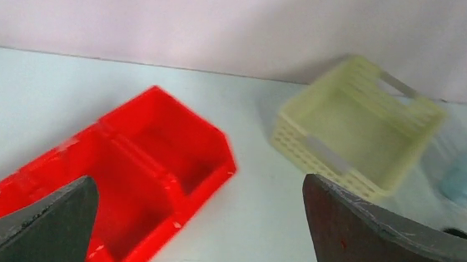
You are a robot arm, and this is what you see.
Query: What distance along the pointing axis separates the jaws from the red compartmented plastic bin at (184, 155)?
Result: Estimated 27 cm.
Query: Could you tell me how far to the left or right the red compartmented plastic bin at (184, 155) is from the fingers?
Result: It's 3 cm left.
